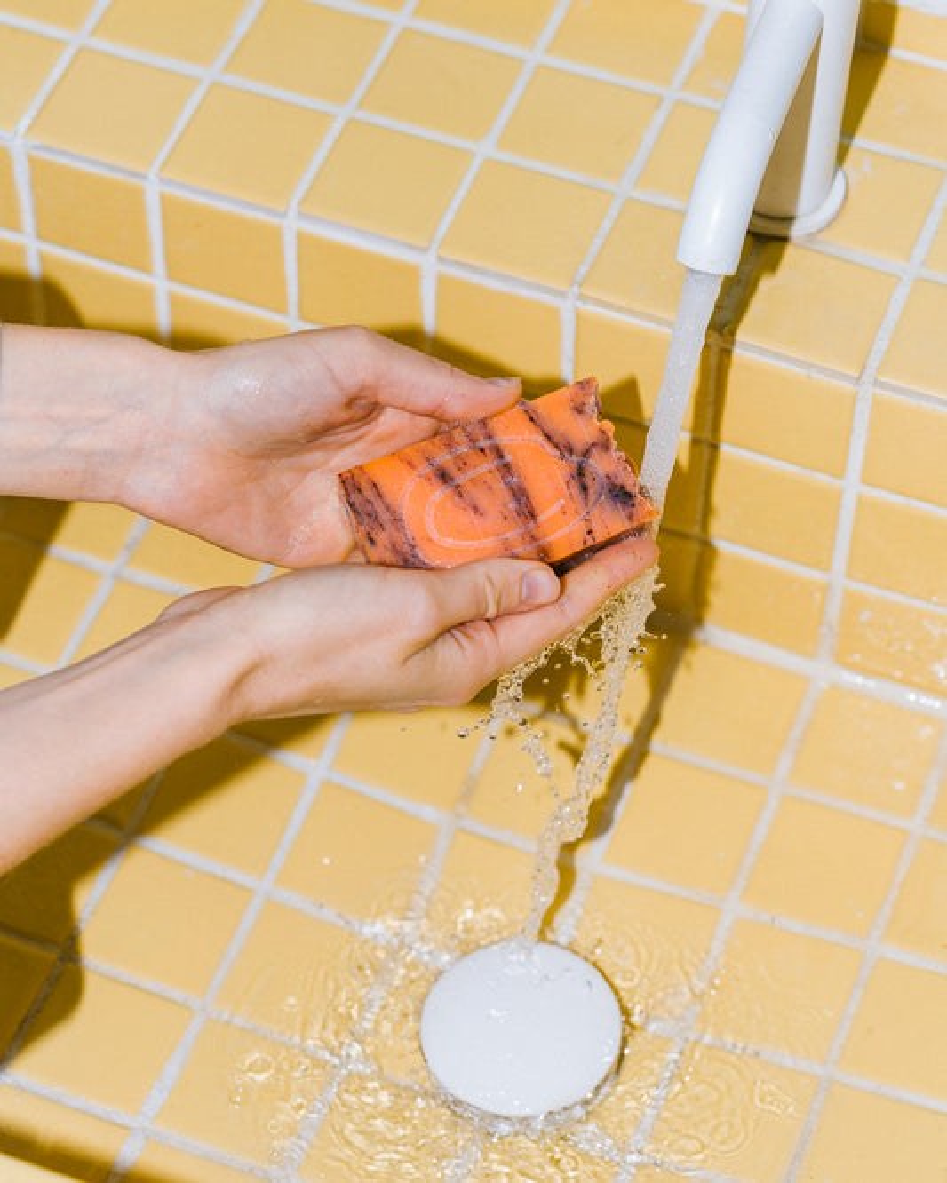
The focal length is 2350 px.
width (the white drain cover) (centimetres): 6.5
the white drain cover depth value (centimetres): 77.0
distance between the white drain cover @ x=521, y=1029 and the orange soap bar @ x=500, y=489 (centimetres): 18.5
